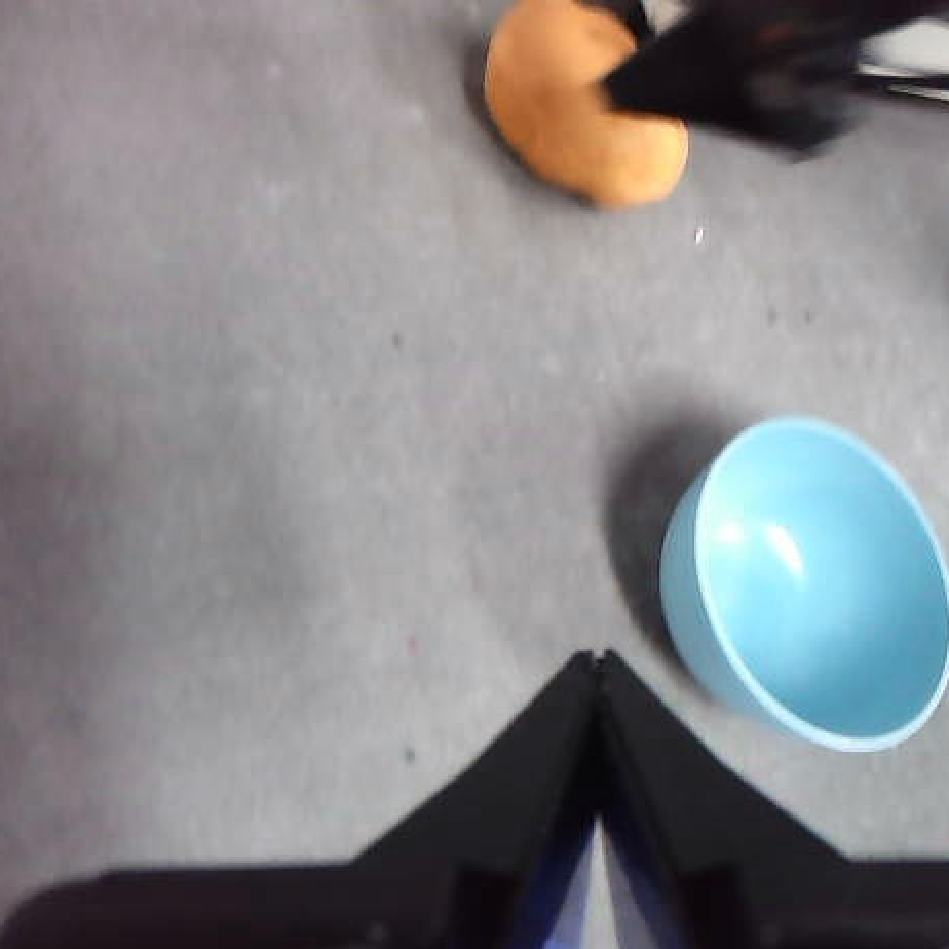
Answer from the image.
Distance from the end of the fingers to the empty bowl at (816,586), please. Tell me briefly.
10.9 in from the fingertips.
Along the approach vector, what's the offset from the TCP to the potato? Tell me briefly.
Estimated 11.6 in.
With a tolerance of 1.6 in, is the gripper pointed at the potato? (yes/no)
no
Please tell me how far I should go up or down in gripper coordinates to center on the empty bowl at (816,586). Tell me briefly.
Shift 3.9 in down.
